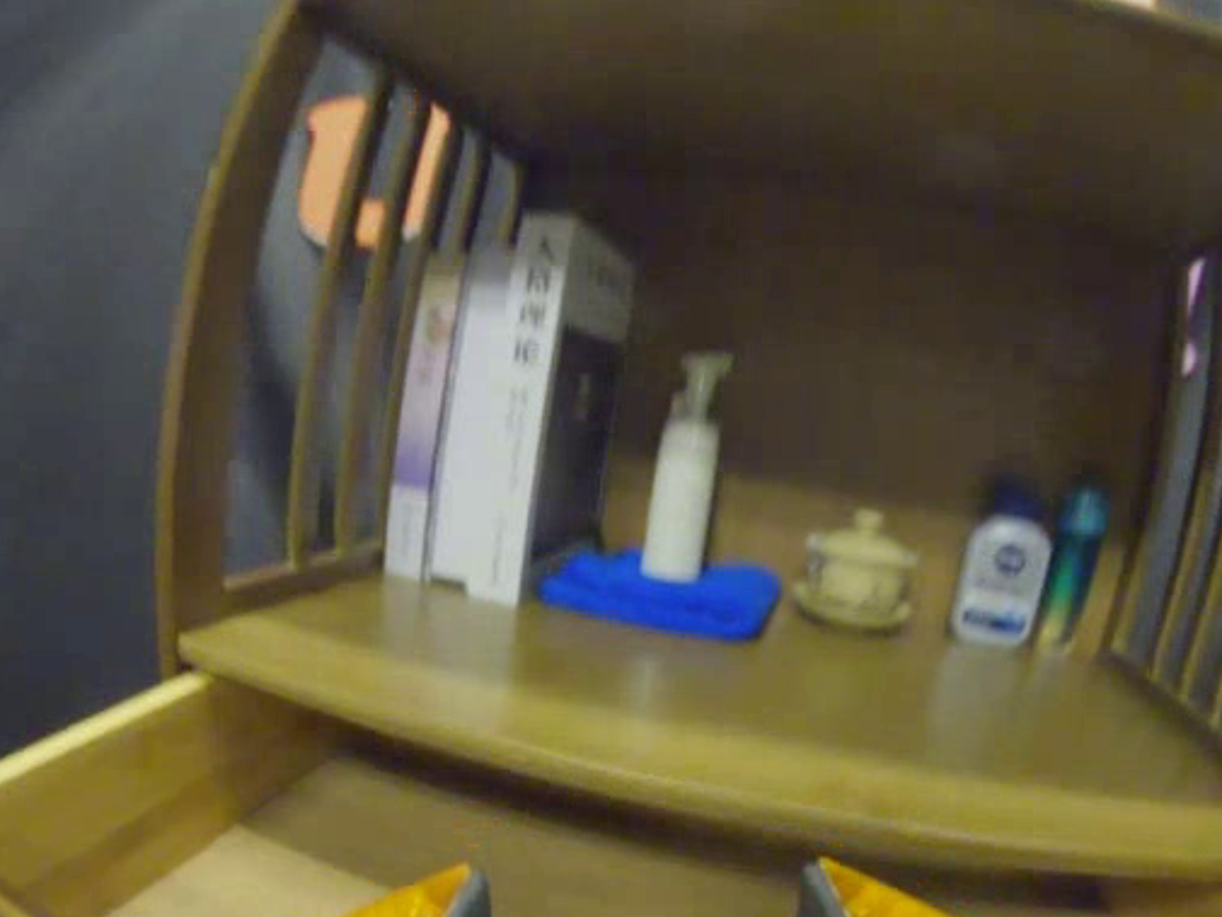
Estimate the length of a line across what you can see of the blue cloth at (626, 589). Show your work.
Actual size ≈ 14.5 cm
Opposite edges: (544, 580), (772, 606)
Apparent size = √((772 - 544)² + (606 - 580)²) = 229 px
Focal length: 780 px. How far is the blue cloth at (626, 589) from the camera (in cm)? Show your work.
Depth = focal length · actual size / apparent size = 780 · 14.5 / 229 = 49.4 cm
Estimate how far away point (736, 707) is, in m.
0.36
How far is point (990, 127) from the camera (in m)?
0.36
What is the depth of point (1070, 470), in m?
0.54
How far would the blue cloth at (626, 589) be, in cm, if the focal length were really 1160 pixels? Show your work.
Depth = focal length · actual size / apparent size = 1160 · 14.5 / 229 = 73.4 cm
